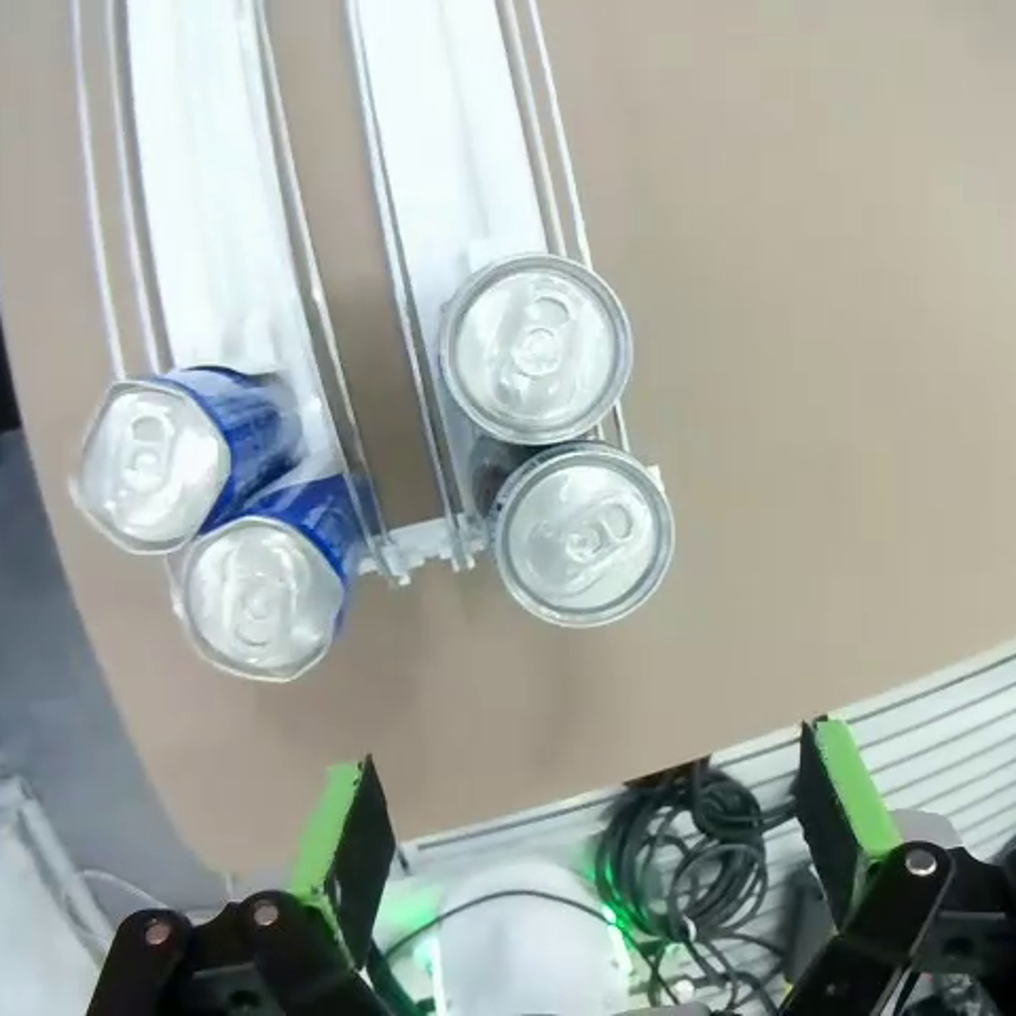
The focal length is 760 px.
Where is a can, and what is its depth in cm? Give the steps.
Pixel: (532, 350)
Edges: (439, 350), (631, 350)
Apparent size = 631 − 439 = 192 px
Physical size ≈ 5.4 cm
Depth = focal length × physical size ÷ apparent size = 760 × 5.4 ÷ 192 = 21.4 cm
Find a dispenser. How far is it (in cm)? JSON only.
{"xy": [445, 128], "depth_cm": 31.4}
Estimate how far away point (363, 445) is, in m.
0.344
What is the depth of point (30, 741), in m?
1.234
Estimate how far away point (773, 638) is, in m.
0.411
